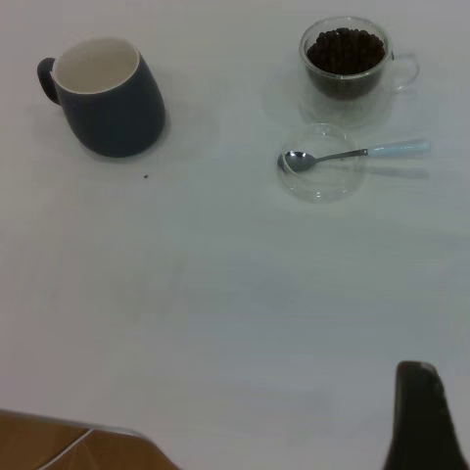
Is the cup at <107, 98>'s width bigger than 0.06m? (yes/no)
Yes
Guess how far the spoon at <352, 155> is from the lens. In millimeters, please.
Roughly 599mm
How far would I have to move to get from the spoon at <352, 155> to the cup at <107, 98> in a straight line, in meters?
Roughly 0.237m
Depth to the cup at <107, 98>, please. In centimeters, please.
Roughly 53.3cm
